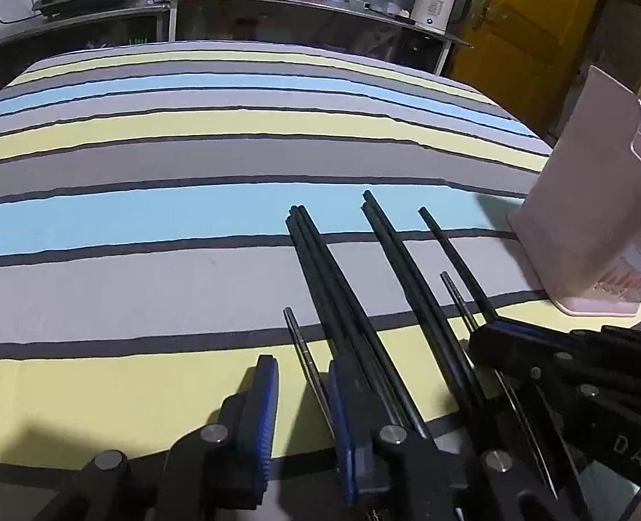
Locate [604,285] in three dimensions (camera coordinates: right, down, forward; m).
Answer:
(0.192, 0.013, 0.177)

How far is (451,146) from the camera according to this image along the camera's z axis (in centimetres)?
30.8

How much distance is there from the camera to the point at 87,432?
0.301 ft

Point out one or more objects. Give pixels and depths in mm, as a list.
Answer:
- striped cloth (138, 231): 157 mm
- thin metal chopstick (302, 353): 135 mm

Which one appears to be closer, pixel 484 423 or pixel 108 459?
pixel 108 459

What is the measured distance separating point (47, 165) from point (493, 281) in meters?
0.30

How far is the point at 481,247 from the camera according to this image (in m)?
0.21

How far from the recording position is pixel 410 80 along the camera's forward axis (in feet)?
1.51

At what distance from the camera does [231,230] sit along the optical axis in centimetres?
17.1

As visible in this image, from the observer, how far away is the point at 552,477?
10.9 cm

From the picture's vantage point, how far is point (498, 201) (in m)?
0.26

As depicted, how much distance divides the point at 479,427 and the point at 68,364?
0.17 m

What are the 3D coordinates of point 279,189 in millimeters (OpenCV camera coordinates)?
(-23, -41, 201)

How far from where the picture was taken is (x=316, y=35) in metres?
1.29

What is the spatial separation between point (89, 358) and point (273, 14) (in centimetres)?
151.6

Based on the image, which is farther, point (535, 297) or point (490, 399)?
point (535, 297)

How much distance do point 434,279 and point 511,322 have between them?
48mm

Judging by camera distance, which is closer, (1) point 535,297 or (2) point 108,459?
(2) point 108,459
